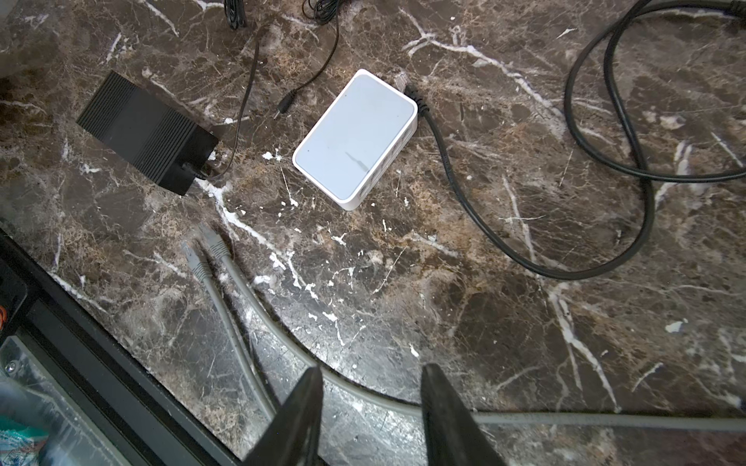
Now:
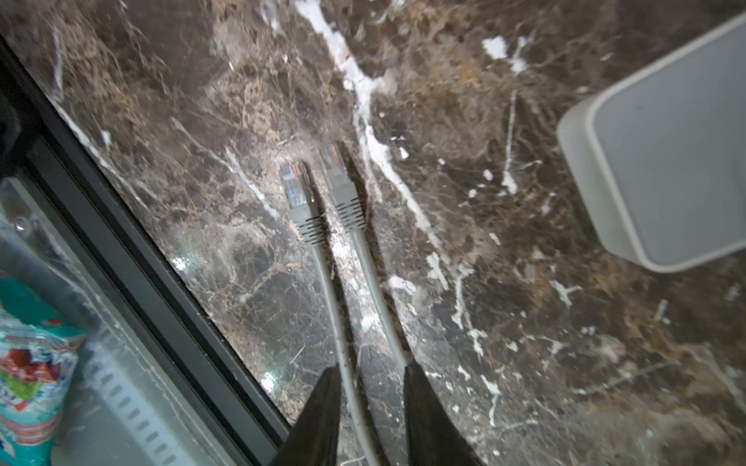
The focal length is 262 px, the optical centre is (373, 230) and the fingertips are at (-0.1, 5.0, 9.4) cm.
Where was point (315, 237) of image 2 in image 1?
[204, 274]
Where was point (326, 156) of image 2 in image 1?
[205, 230]
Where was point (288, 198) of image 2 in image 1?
[188, 260]
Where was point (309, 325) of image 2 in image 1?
[215, 338]
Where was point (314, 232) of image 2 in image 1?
[203, 270]
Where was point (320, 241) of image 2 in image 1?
[209, 276]
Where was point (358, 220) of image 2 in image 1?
[225, 251]
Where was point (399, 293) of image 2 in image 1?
[261, 285]
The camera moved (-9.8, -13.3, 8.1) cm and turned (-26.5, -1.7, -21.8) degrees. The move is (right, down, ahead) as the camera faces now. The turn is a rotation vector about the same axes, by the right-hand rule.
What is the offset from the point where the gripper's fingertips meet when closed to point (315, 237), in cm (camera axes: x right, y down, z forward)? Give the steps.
Same point in image 1: (204, 274)
Lens distortion: small
With the camera's turn undone = (204, 274) rotated by (26.5, 1.7, 21.8) degrees = (220, 82)
Disparity in y = 82 - 237 = -155 px
Pixels from centre = 82 - 230 = -148 px
Depth = (focal length * move down - pixels from centre * move ahead) / disparity = (262 * (-13.3) - (-148) * 8.1) / (-155) = (-3484.6 - (-1198.8)) / (-155) = -2285.8 / (-155) = 14.7 cm
Right of the camera = (x - centre x) * depth / focal length = (315 - 373) * 14.7 / 262 = -3.3 cm
Down from the camera = (y - centre y) * depth / focal length = (237 - 230) * 14.7 / 262 = 0.4 cm
Offset = (right, down, depth) - fingertips = (-3.3, 0.4, 14.7) - (-0.1, 5.0, 9.4) = (-3.2, -4.6, 5.3) cm
Would the fingertips close on that exact spot? no
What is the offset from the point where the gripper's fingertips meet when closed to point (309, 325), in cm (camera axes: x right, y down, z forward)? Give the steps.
Same point in image 1: (215, 338)
Lens distortion: small
With the camera's turn undone = (215, 338) rotated by (26.5, 1.7, 21.8) degrees = (224, 152)
Disparity in y = 152 - 325 = -173 px
Pixels from centre = 152 - 230 = -78 px
Depth = (focal length * move down - pixels from centre * move ahead) / disparity = (262 * (-13.3) - (-78) * 8.1) / (-173) = (-3484.6 - (-631.8)) / (-173) = -2852.8 / (-173) = 16.5 cm
Right of the camera: about -4.0 cm
Down from the camera: about 5.6 cm
Offset = (right, down, depth) - fingertips = (-4.0, 5.6, 16.5) - (-0.1, 5.0, 9.4) = (-3.9, 0.6, 7.1) cm
Would the fingertips close on that exact spot? no
